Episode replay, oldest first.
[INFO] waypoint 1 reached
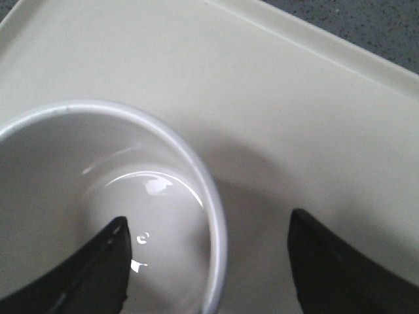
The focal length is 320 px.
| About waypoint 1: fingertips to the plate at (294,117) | 96 millimetres |
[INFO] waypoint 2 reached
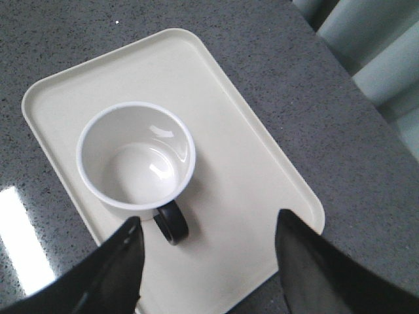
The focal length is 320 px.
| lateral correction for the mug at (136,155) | 78 millimetres to the left |
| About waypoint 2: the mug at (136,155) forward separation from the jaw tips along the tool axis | 220 millimetres |
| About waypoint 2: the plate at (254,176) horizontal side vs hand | right |
